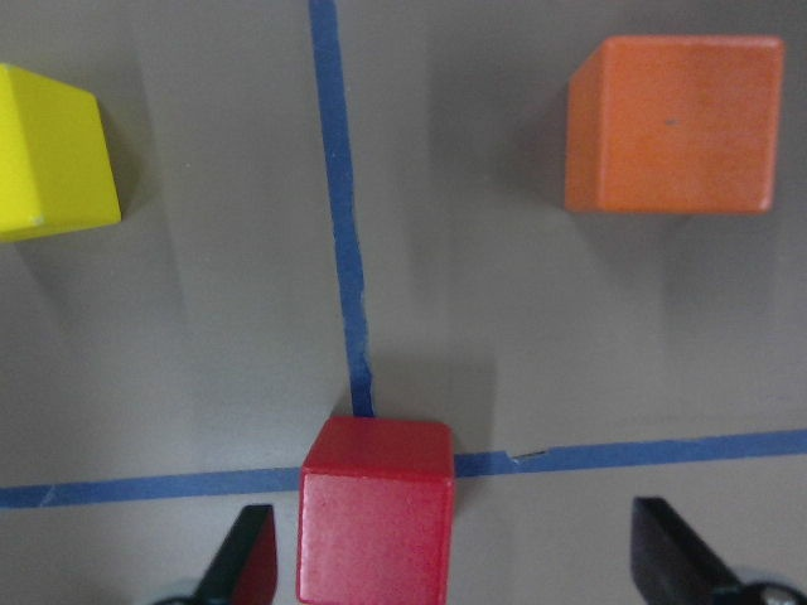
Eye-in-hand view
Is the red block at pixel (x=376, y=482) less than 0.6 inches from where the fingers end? no
